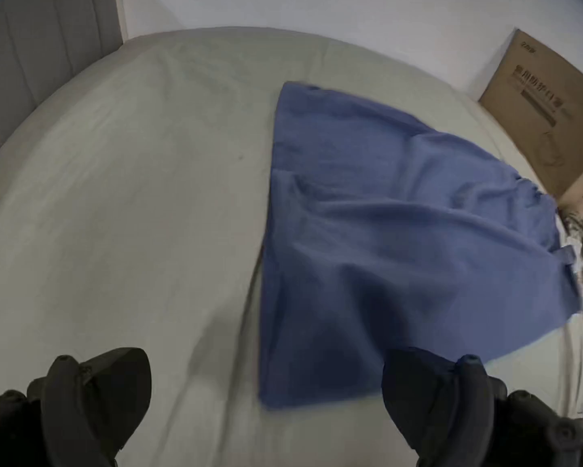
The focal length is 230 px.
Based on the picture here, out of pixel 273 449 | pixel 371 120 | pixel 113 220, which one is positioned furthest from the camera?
pixel 371 120

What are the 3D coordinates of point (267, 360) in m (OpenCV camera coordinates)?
(-0.012, 0.071, 0.116)

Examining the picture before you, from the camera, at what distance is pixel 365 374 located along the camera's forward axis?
12.0 cm

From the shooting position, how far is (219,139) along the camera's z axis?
0.20 meters

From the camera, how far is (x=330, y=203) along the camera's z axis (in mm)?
181

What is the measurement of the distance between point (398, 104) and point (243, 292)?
404 mm

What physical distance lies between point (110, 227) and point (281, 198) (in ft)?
0.45

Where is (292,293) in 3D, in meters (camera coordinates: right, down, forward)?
(0.001, 0.038, 0.140)

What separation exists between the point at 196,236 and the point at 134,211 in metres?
0.06

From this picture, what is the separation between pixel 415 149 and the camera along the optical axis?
26.3cm

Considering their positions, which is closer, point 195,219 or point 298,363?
point 298,363

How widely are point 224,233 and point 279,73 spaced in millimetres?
312

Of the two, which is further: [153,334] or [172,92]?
[172,92]

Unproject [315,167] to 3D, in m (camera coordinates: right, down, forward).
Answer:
(0.022, -0.059, 0.202)

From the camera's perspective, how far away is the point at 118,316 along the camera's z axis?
109 millimetres

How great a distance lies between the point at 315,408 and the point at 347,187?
16.9 centimetres

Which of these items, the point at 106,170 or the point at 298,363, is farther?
the point at 106,170

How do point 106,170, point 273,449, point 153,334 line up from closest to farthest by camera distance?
point 273,449
point 153,334
point 106,170

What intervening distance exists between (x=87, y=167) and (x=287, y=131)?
21.1 centimetres

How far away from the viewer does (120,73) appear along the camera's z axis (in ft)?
0.96

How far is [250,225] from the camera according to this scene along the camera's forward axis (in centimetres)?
15.9

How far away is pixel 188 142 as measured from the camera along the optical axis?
196 mm

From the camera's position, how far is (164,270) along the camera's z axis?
13.0 centimetres
